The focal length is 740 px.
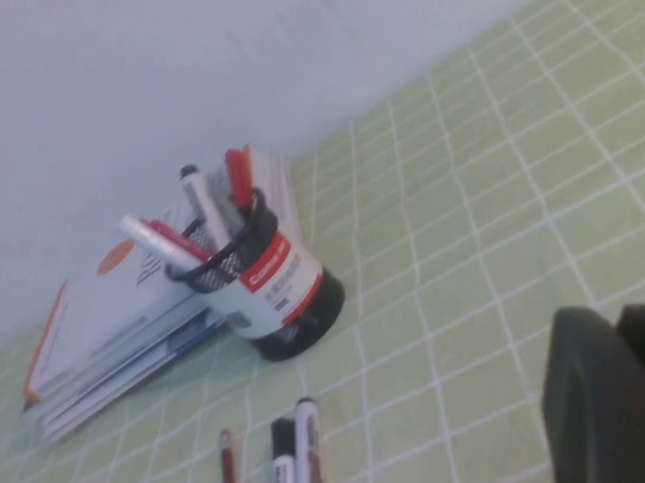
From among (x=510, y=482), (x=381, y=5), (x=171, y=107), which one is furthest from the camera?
(x=171, y=107)

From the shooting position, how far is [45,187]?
855 millimetres

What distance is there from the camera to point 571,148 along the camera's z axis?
1.651ft

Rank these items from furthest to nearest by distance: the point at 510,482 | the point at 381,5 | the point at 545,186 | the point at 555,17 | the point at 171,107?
the point at 171,107
the point at 381,5
the point at 555,17
the point at 545,186
the point at 510,482

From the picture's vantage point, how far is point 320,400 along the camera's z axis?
472 mm

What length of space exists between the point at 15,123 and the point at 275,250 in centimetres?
45.1

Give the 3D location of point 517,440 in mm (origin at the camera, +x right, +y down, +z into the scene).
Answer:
(92, 95, 354)

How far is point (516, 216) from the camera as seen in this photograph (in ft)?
1.588

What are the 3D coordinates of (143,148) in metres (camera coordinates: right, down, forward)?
(-0.201, -0.105, 0.829)

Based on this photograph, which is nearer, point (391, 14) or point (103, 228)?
point (391, 14)

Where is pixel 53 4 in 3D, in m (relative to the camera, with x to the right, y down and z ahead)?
(-0.269, -0.238, 0.740)

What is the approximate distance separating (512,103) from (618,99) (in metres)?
0.106

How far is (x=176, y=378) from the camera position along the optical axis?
2.029ft

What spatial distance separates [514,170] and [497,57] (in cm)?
20.0

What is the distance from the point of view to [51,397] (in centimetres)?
63.6

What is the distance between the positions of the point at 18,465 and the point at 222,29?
46.6cm

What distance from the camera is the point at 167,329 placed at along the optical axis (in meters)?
0.617

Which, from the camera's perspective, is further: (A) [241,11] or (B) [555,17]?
(A) [241,11]

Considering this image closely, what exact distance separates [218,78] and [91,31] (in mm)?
135

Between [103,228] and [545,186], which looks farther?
[103,228]

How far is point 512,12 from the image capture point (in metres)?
0.743

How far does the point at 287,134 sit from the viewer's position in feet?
2.700

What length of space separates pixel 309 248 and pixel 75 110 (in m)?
0.337
